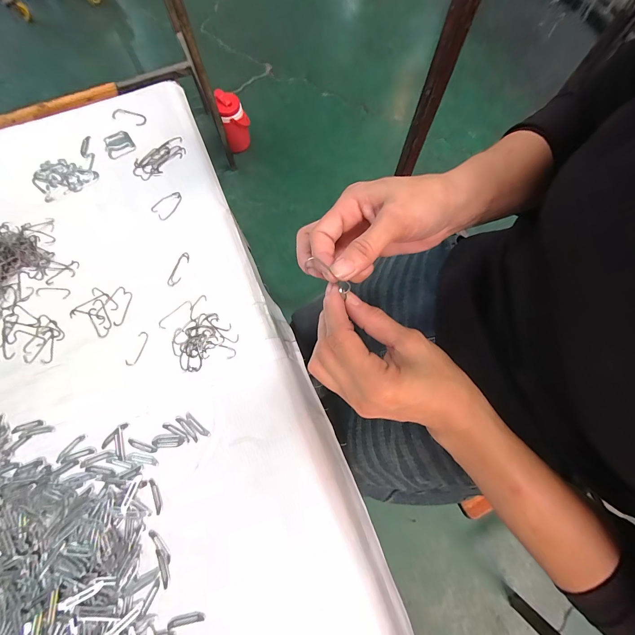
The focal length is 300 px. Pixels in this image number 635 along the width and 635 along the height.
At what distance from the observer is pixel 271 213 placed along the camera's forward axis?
50.76 inches

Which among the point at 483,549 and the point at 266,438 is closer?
the point at 266,438

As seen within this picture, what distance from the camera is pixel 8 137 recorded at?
403 mm

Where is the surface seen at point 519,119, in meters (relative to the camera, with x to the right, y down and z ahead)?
(1.245, -1.221, 1.861)

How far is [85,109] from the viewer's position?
41.7 centimetres

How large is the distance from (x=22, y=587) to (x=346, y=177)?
1.562m

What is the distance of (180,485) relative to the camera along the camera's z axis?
0.986 ft

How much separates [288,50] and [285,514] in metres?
2.024

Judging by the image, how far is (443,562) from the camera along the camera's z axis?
955mm

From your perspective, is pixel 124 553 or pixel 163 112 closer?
pixel 124 553

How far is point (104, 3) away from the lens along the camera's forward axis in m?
1.273

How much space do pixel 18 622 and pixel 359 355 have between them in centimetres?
36.0

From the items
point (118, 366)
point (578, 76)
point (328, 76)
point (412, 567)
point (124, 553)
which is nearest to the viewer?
point (124, 553)

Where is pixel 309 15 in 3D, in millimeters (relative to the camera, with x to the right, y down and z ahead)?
(-42, -1625, 1623)

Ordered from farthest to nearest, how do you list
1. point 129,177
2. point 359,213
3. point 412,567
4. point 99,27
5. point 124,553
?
point 99,27, point 412,567, point 129,177, point 124,553, point 359,213

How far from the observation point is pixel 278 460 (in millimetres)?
305

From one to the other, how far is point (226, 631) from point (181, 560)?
0.070 m

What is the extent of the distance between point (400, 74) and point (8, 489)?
7.869ft

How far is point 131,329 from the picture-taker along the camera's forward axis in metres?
0.343

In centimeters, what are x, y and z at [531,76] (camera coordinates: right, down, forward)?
(126.2, -142.4, 177.9)

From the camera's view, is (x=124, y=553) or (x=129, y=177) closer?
(x=124, y=553)

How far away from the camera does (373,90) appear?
5.582 feet

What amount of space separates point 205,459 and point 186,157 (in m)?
0.381
